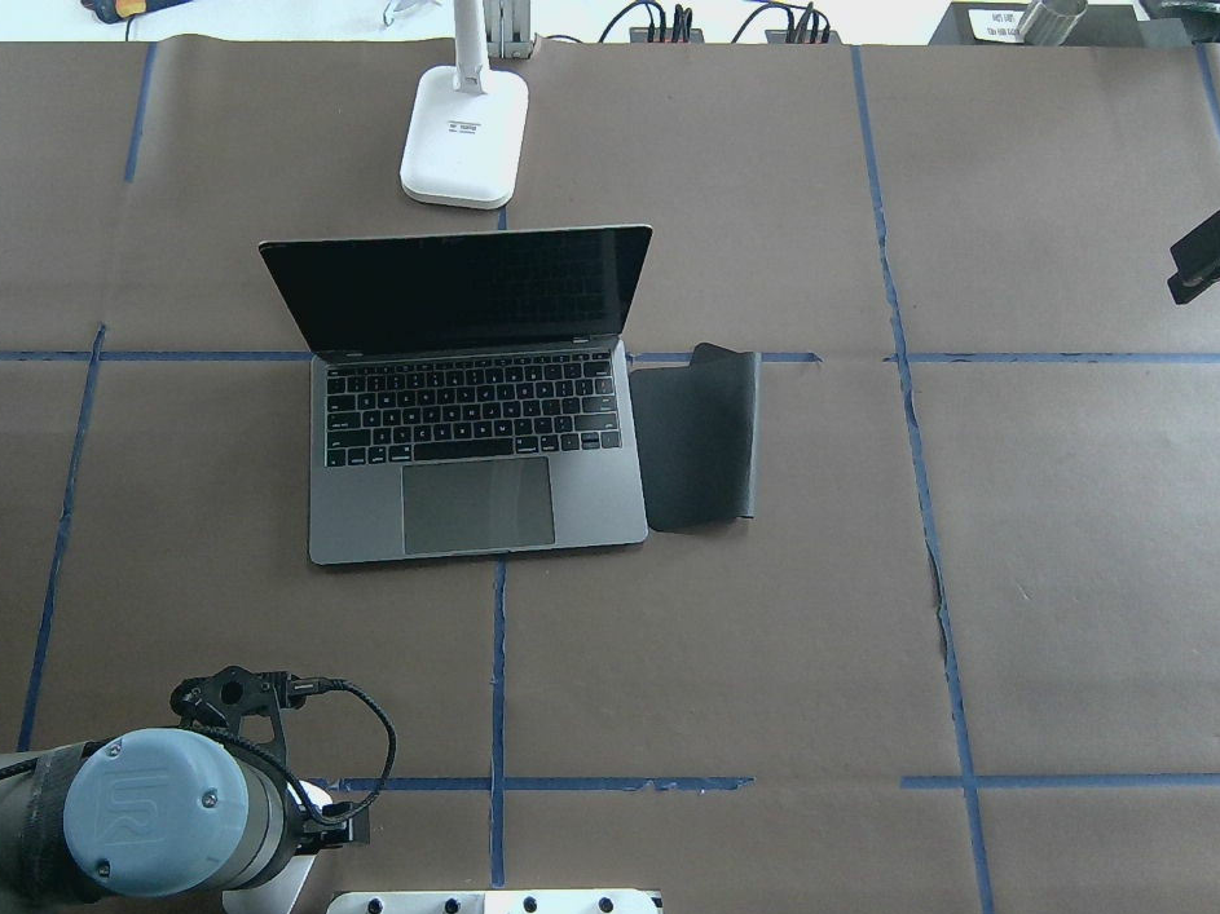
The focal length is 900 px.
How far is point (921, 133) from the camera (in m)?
0.992
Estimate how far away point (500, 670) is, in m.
0.790
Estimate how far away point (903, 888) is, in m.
0.731
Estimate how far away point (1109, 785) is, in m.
0.763
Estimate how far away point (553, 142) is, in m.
0.989
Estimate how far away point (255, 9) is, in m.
1.197
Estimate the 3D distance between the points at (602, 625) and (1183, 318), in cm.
68.0
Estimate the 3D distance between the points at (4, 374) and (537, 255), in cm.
53.9
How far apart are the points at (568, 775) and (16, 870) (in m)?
0.435
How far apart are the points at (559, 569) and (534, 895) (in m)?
0.269
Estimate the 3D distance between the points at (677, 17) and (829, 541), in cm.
69.7
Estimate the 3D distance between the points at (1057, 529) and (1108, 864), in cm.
28.5
